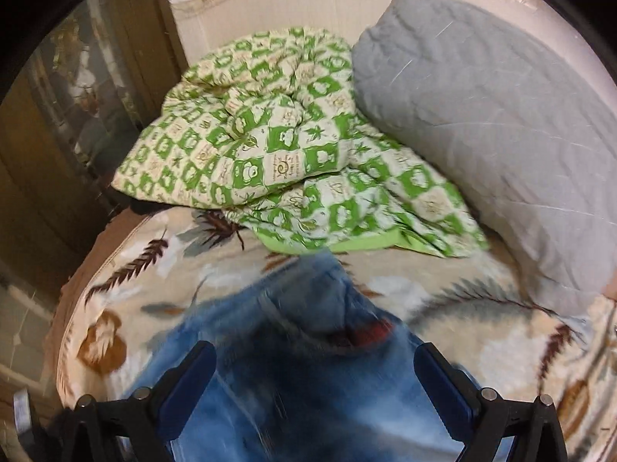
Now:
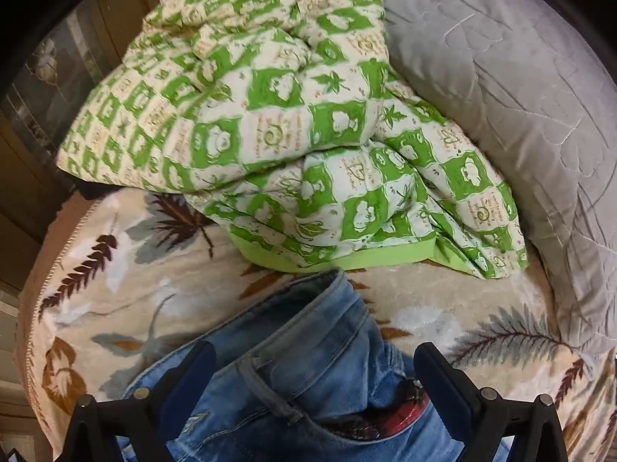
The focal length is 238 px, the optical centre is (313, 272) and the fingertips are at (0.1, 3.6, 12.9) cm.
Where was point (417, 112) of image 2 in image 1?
[379, 144]
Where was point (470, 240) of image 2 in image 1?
[430, 230]
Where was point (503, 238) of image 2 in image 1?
[455, 223]
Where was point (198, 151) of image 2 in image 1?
[237, 177]
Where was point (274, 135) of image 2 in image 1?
[283, 167]
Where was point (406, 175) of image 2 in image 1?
[371, 188]
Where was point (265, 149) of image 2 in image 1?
[278, 176]
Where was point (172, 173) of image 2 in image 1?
[218, 192]
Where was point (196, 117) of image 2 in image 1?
[234, 156]
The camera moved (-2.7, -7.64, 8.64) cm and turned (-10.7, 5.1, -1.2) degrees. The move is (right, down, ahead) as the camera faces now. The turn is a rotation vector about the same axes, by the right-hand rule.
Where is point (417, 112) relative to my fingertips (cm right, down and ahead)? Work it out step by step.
Match in image 1: (379, 144)
Lens distortion: too large to triangulate
Estimated depth ≈ 17.4 cm
Right of the camera ≈ 10.0 cm
Down from the camera ≈ -15.3 cm
Offset = (right, down, depth) - fingertips = (10.0, -15.3, 17.4) - (0.1, 3.6, 12.9) = (9.9, -18.9, 4.5) cm
If I closed now, would that point be between the fingertips? no
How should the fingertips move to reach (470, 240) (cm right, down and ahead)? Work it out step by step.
Match in image 1: (430, 230)
Lens distortion: too large to triangulate
Estimated depth ≈ 20.3 cm
Right of the camera ≈ 16.0 cm
Down from the camera ≈ -3.3 cm
Offset = (right, down, depth) - fingertips = (16.0, -3.3, 20.3) - (0.1, 3.6, 12.9) = (15.9, -6.9, 7.4) cm
If I closed now, would that point be between the fingertips? no
